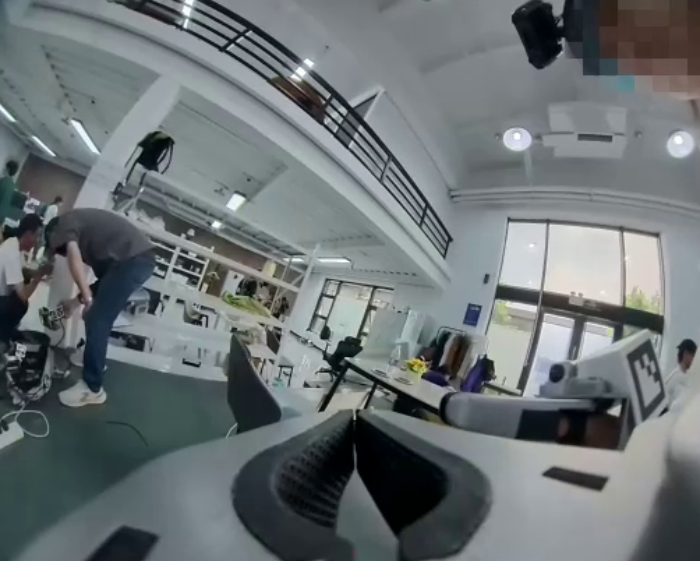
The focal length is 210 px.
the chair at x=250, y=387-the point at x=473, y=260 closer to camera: the chair at x=250, y=387
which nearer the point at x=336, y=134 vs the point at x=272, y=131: the point at x=272, y=131
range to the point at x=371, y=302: 627 cm
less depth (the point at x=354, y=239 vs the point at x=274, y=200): the point at x=274, y=200
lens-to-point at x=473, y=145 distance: 409 cm
